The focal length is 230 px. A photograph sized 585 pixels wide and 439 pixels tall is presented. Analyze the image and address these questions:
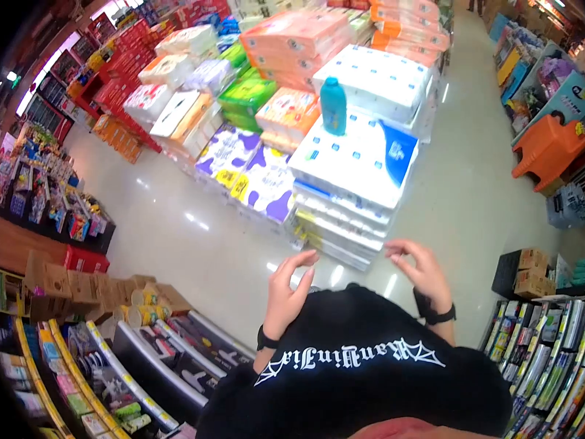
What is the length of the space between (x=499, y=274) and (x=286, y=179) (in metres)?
1.72

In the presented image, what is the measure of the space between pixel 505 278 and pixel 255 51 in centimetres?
210.0

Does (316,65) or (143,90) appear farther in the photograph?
(143,90)

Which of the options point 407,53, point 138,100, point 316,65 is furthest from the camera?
point 138,100

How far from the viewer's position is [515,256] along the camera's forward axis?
0.98 m

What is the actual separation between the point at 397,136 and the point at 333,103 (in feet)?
0.78

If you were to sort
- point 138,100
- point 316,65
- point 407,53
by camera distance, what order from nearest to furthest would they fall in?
point 316,65 < point 407,53 < point 138,100

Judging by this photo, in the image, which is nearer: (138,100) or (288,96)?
(288,96)

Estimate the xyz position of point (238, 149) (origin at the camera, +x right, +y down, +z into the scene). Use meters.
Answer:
(-0.253, -0.319, 0.981)

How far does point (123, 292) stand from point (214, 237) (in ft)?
3.21

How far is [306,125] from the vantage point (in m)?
0.75

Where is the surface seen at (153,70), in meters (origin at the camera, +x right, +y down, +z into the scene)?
(-0.818, -0.836, 0.881)

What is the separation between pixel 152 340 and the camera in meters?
0.90

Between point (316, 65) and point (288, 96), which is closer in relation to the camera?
point (316, 65)

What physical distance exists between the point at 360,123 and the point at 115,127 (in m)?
2.43

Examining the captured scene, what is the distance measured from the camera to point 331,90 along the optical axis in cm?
48.2

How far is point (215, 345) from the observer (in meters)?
1.18

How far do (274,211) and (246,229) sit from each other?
0.74 metres

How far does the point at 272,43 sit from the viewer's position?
64.4 centimetres

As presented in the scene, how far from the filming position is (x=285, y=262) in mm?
342

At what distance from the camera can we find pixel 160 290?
1.36 metres

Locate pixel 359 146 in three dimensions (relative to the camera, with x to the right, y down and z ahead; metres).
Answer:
(0.193, -0.214, 0.612)

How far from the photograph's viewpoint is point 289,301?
324mm
